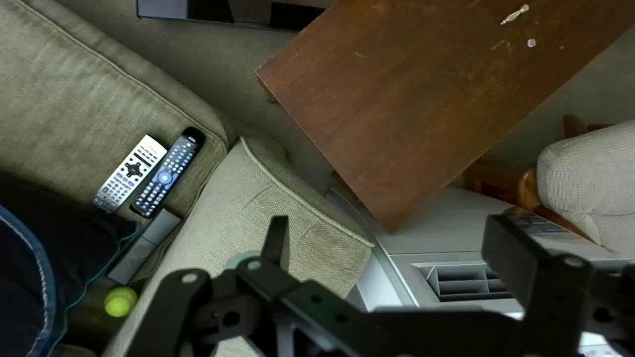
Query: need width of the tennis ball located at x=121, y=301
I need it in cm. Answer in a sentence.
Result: Edge to edge, the tennis ball located at x=121, y=301 spans 5.9 cm.
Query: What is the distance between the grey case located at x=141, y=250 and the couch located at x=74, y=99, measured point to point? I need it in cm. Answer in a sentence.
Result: A string stretched from the grey case located at x=141, y=250 to the couch located at x=74, y=99 would measure 33.0 cm.
